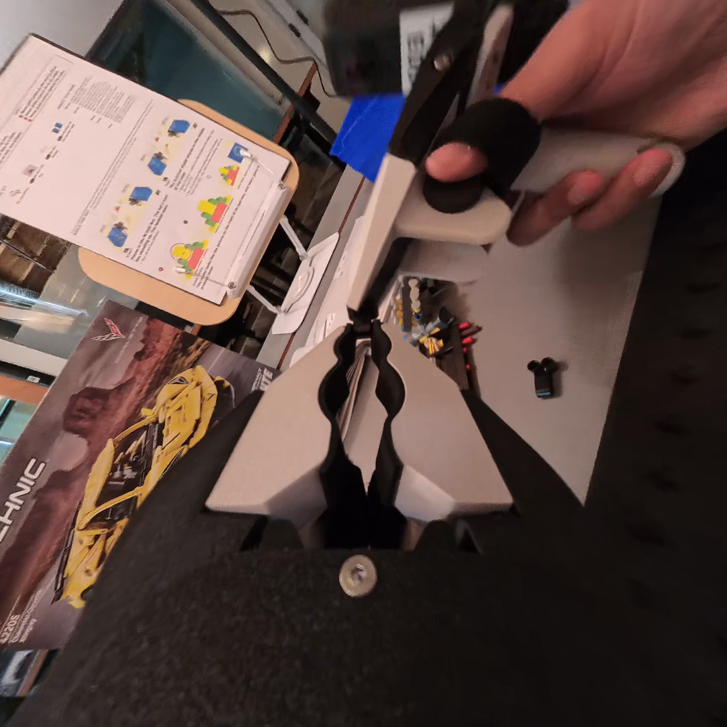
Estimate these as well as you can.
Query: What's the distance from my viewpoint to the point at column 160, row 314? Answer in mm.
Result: 1809 millimetres
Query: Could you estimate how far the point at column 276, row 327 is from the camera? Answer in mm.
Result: 673 millimetres
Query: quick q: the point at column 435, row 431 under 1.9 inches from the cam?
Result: no
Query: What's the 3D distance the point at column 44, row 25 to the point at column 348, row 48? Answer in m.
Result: 4.695 metres
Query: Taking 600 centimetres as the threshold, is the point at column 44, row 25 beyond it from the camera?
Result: no
